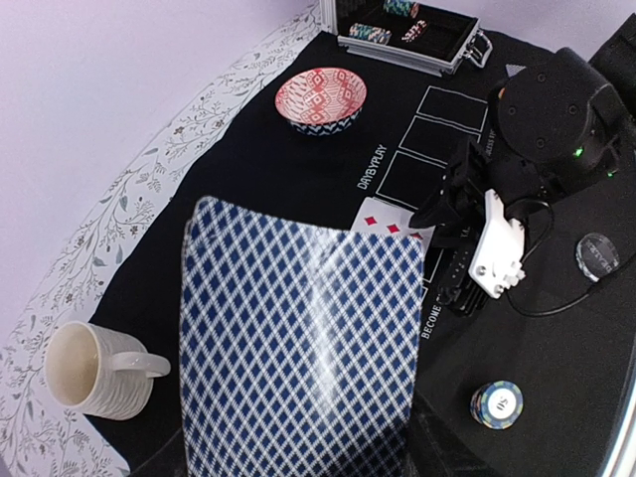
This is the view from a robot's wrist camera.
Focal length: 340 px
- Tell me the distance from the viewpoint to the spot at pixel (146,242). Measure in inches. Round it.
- 16 in
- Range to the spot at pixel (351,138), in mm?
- 431 mm
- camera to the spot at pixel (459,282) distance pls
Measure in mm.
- 220 mm
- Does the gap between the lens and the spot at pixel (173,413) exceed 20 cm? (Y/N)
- Y
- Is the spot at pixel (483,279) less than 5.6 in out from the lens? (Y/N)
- N
